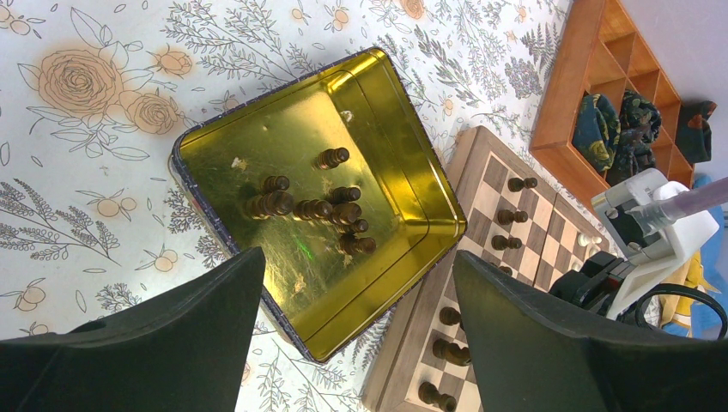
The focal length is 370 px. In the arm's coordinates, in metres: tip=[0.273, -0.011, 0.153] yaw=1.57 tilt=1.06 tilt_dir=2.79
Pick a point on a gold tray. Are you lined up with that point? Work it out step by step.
Gold tray: pixel (344, 109)
Going straight down, the gripper lands at: (259, 250)
Error right in the picture ≈ 0.065 m
Error up in the picture ≈ 0.118 m
Picture right, in the arm's axes = (cos(yaw), sin(yaw)) = (cos(1.57), sin(1.57)) = (0.001, 1.000)
Picture up, in the arm's axes = (-sin(yaw), cos(yaw)) = (-1.000, 0.001)
Move = error right × picture right + error up × picture up = 0.065 × (0.001, 1.000) + 0.118 × (-1.000, 0.001) = (-0.118, 0.065) m
Target = tip + move = (0.273, -0.011) + (-0.118, 0.065) = (0.155, 0.054) m
Length of the move = √((-0.118)² + 0.065²) = 0.135 m
Lined up (within 0.02 m)? 0.135 ≥ 0.02, so no
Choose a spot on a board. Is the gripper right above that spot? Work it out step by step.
Board: pixel (486, 163)
Going straight down, the gripper lands at: (259, 250)
Error right in the picture ≈ 0.220 m
Error up in the picture ≈ 0.087 m
Picture right, in the arm's axes = (cos(yaw), sin(yaw)) = (cos(1.57), sin(1.57)) = (0.001, 1.000)
Picture up, in the arm's axes = (-sin(yaw), cos(yaw)) = (-1.000, 0.001)
Move = error right × picture right + error up × picture up = 0.220 × (0.001, 1.000) + 0.087 × (-1.000, 0.001) = (-0.087, 0.220) m
Target = tip + move = (0.273, -0.011) + (-0.087, 0.220) = (0.186, 0.209) m
Length of the move = √((-0.087)² + 0.220²) = 0.237 m
Lined up (within 0.02 m)? 0.237 ≥ 0.02, so no
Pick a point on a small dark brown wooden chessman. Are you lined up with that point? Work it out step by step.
Small dark brown wooden chessman: pixel (332, 156)
Going straight down, the gripper lands at: (259, 250)
Error right in the picture ≈ 0.050 m
Error up in the picture ≈ 0.073 m
Picture right, in the arm's axes = (cos(yaw), sin(yaw)) = (cos(1.57), sin(1.57)) = (0.001, 1.000)
Picture up, in the arm's axes = (-sin(yaw), cos(yaw)) = (-1.000, 0.001)
Move = error right × picture right + error up × picture up = 0.050 × (0.001, 1.000) + 0.073 × (-1.000, 0.001) = (-0.073, 0.050) m
Target = tip + move = (0.273, -0.011) + (-0.073, 0.050) = (0.200, 0.039) m
Length of the move = √((-0.073)² + 0.050²) = 0.088 m
Lined up (within 0.02 m)? 0.088 ≥ 0.02, so no
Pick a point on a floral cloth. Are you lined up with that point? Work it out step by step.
Floral cloth: pixel (122, 69)
Going straight down, the gripper lands at: (259, 250)
Error right in the picture ≈ -0.092 m
Error up in the picture ≈ 0.116 m
Picture right, in the arm's axes = (cos(yaw), sin(yaw)) = (cos(1.57), sin(1.57)) = (0.001, 1.000)
Picture up, in the arm's axes = (-sin(yaw), cos(yaw)) = (-1.000, 0.001)
Move = error right × picture right + error up × picture up = -0.092 × (0.001, 1.000) + 0.116 × (-1.000, 0.001) = (-0.116, -0.092) m
Target = tip + move = (0.273, -0.011) + (-0.116, -0.092) = (0.157, -0.103) m
Length of the move = √((-0.116)² + (-0.092)²) = 0.148 m
Lined up (within 0.02 m)? 0.148 ≥ 0.02, so no
